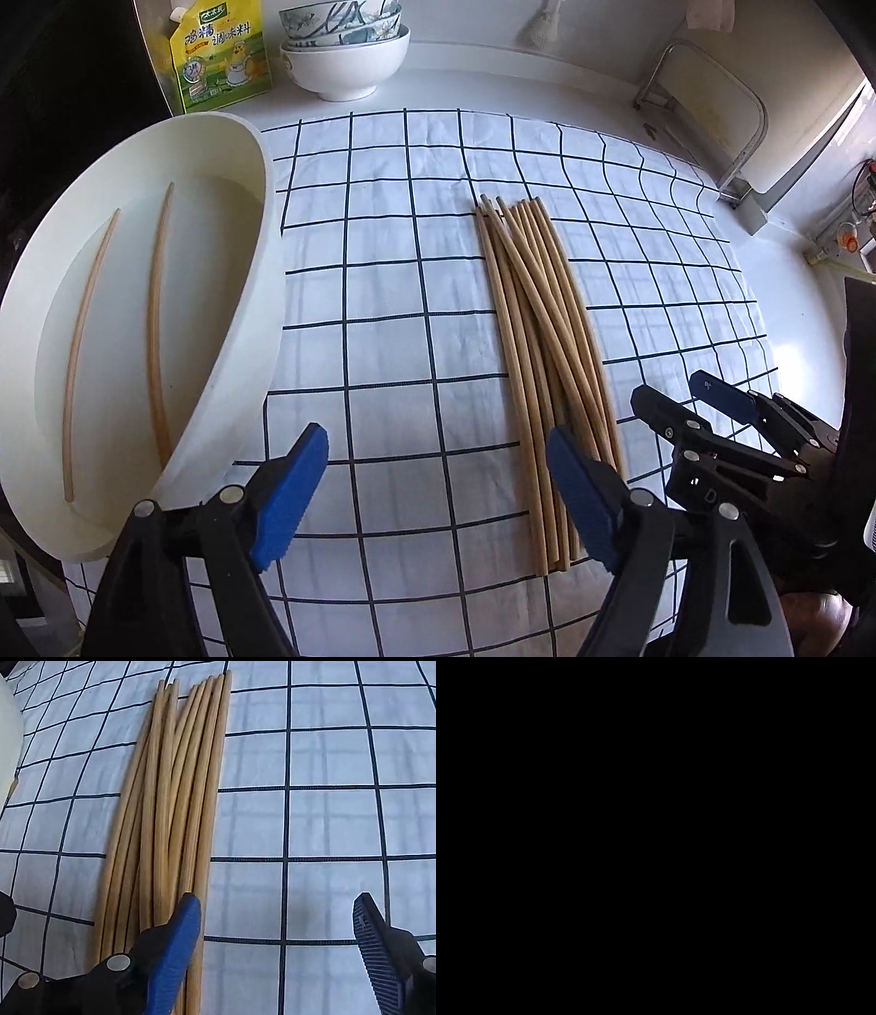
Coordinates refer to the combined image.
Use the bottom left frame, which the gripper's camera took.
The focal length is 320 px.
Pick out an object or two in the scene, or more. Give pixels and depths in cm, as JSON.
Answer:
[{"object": "checked cloth", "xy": [380, 743], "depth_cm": 15.4}]

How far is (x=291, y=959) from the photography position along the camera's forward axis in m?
0.130

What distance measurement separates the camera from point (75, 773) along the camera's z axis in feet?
0.695

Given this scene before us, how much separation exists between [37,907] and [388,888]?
201 mm

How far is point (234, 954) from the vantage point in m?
0.138

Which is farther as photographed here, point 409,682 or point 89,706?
point 89,706

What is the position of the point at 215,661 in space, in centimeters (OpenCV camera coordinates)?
(-0.6, -13.3, 21.7)

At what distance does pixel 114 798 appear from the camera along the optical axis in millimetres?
191

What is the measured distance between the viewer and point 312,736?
168 millimetres

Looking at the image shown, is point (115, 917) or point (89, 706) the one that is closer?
point (115, 917)

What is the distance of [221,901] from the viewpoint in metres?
0.149

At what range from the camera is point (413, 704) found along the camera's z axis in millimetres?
156

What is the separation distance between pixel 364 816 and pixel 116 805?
0.458 ft

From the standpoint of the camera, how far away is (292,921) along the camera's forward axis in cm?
13.6

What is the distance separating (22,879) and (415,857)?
9.36 inches

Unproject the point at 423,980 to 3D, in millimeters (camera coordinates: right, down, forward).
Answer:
(50, 37, 63)

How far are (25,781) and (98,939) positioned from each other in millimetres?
159
